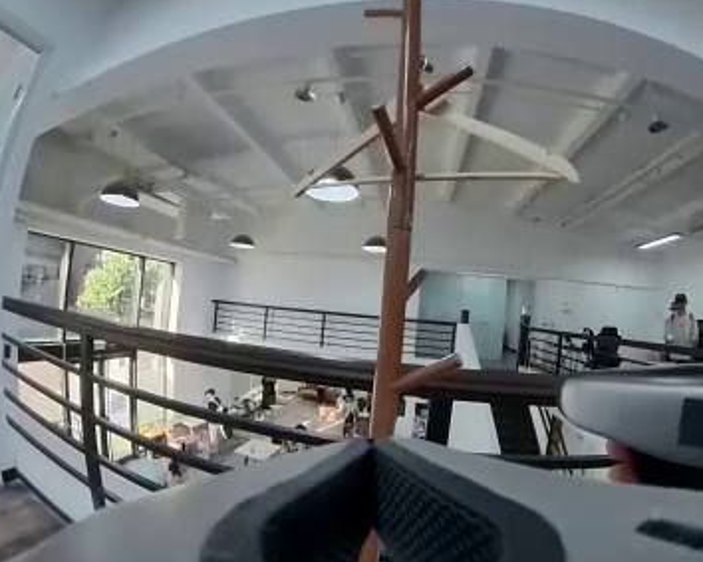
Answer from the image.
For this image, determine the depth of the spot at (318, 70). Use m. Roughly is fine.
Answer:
It's about 2.92 metres away.
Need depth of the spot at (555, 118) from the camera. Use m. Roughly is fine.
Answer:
Its depth is about 3.20 metres.
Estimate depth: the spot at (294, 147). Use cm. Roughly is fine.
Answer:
That's 451 centimetres.
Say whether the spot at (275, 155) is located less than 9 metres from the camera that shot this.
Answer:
yes
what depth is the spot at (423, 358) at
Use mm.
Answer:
Close to 6235 millimetres.
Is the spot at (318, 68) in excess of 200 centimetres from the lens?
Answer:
yes
